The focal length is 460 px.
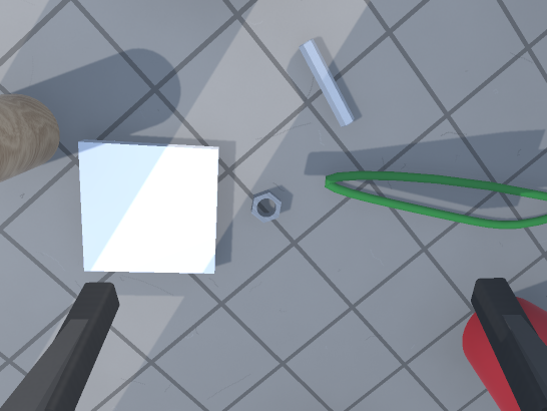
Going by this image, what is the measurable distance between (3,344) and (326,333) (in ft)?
0.520

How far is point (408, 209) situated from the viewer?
224 millimetres

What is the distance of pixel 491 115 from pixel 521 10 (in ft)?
0.157

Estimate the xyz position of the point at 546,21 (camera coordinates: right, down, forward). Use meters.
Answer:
(0.126, -0.085, 0.211)

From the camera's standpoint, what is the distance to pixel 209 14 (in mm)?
199

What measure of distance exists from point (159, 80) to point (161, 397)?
0.159 metres

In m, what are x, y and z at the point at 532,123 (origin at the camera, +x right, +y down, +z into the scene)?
(0.126, -0.040, 0.223)

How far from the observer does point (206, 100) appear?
208mm

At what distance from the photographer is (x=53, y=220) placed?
8.49 inches

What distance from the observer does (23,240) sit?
0.217 metres

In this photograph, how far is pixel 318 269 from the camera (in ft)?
0.763

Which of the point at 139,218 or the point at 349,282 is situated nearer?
the point at 139,218

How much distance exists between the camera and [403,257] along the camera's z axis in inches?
9.25

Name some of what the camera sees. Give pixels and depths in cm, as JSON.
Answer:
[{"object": "tile", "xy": [148, 207], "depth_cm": 20.9}, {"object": "nut", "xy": [269, 215], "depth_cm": 21.9}, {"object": "cylinder", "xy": [9, 137], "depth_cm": 16.1}]

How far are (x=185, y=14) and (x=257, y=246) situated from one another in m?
0.108

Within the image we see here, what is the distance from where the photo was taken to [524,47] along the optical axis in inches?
8.39
